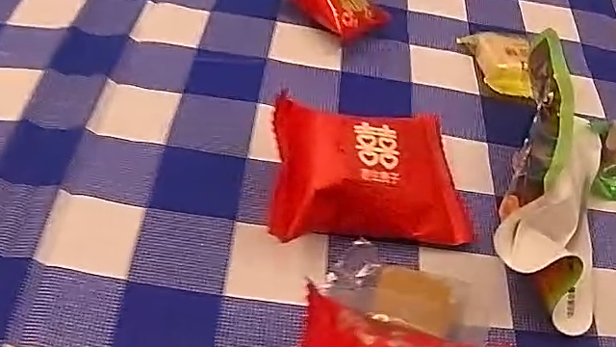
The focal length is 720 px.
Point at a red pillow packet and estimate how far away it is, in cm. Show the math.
Pixel: (367, 182)
Opposite edges: (369, 238), (374, 116)
Size in pixels = √((374 − 369)² + (238 − 116)²) = 122 px
Real size ≈ 3.6 cm
Depth = focal length × real size ÷ size in pixels = 720 × 3.6 ÷ 122 = 21.2 cm
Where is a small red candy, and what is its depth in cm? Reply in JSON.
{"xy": [338, 4], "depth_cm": 28.3}
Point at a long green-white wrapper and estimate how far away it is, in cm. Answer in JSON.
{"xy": [550, 177], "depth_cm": 22.1}
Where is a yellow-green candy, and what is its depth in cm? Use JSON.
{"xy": [506, 62], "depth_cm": 29.0}
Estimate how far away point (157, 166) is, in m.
0.220
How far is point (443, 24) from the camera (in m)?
0.315
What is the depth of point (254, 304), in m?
0.195
